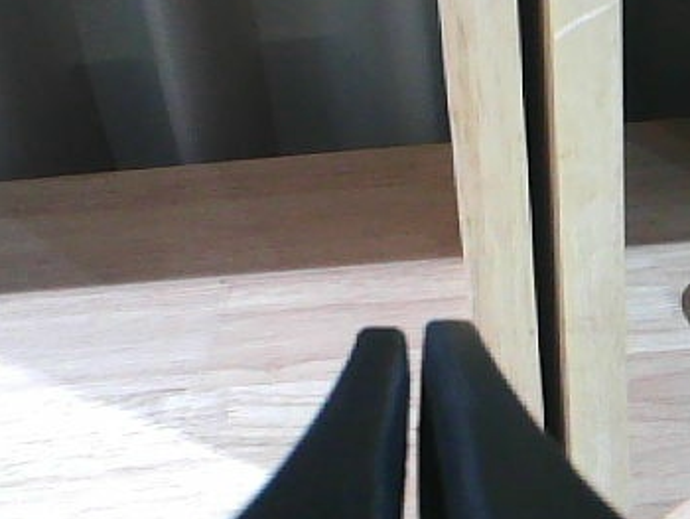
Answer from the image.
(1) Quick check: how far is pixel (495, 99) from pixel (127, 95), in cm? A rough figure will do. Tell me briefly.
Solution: Pixel (495, 99) and pixel (127, 95) sit about 48 cm from each other.
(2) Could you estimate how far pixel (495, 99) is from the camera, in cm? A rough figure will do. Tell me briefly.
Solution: The depth of pixel (495, 99) is 23 cm.
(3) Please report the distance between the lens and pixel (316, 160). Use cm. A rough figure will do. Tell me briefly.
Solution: From where the picture was taken, pixel (316, 160) is about 56 cm away.
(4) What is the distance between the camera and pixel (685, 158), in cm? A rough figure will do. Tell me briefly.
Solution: Looking through the camera, pixel (685, 158) is about 51 cm away.
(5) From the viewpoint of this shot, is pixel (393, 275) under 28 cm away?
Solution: Nope
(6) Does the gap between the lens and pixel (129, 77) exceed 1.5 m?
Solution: Nope
